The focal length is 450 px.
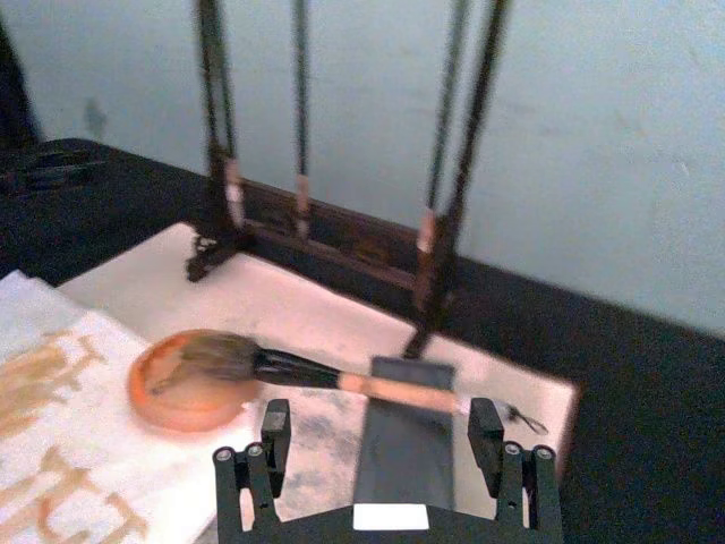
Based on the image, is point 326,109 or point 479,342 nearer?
point 479,342

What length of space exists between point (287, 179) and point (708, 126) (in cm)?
48.1

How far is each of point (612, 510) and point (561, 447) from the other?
1.91 inches

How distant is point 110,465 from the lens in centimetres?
30.8

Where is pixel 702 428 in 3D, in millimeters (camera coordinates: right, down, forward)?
(274, 125, 353)

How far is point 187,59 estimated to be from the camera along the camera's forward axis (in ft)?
2.06

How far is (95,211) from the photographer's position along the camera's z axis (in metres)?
0.60

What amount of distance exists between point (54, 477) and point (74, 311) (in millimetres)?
175

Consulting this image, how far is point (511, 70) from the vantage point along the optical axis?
1.408 ft

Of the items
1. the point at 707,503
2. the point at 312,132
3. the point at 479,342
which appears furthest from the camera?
the point at 312,132

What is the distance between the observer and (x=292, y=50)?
0.54 metres

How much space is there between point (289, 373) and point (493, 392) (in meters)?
0.17

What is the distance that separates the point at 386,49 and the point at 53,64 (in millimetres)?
666

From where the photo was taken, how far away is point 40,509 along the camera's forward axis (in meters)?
0.28

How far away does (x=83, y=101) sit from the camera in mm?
800

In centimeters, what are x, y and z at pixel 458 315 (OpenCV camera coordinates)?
(10.1, 4.4, 45.7)

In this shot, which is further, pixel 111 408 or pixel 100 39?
pixel 100 39

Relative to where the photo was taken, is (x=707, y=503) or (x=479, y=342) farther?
(x=479, y=342)

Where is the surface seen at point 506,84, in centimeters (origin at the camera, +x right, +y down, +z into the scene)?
(14.5, -18.5, 43.7)

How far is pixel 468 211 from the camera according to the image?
1.721 feet

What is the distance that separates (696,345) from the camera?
432mm

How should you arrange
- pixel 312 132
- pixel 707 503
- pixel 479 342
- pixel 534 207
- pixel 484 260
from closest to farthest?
pixel 707 503 → pixel 479 342 → pixel 534 207 → pixel 484 260 → pixel 312 132

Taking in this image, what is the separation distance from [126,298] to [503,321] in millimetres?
386
